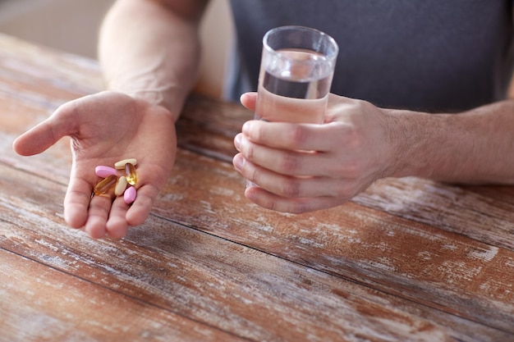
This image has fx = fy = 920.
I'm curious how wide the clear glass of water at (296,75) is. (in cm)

Approx. 6.2cm.

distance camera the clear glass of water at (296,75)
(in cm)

Approx. 77.9cm.

